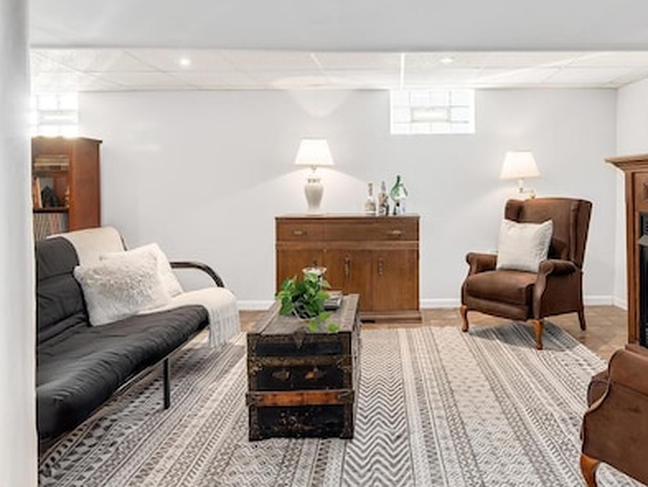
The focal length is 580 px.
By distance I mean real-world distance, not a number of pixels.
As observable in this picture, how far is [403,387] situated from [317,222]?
2062mm

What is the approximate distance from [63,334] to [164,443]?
103 cm

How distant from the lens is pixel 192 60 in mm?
4634

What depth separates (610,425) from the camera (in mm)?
2005

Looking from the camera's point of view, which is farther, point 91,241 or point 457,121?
point 457,121

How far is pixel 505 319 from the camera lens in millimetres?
4893

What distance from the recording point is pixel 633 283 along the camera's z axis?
13.2 ft

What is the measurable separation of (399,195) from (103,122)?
3.09 metres

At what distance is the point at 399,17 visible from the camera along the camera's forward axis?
273 centimetres

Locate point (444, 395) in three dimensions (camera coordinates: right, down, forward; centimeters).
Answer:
(73, 91, 346)

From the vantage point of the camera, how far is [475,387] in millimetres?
3566

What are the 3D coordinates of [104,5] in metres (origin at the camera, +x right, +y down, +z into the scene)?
(-0.97, -1.07, 2.67)

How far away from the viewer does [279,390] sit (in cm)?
294

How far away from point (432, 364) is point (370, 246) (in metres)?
1.47

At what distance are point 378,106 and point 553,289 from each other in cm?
258

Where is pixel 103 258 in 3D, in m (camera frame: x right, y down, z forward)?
(-1.49, 0.09, 4.17)

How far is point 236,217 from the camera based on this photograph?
605cm

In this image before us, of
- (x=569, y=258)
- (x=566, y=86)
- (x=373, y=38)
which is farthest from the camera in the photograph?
(x=566, y=86)

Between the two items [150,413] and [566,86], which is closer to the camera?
[150,413]

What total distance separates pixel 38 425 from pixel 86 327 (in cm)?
152

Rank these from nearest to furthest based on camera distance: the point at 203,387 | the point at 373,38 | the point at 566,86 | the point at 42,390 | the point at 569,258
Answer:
the point at 42,390, the point at 373,38, the point at 203,387, the point at 569,258, the point at 566,86

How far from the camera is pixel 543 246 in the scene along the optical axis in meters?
4.66

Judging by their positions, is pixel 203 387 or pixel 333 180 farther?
pixel 333 180
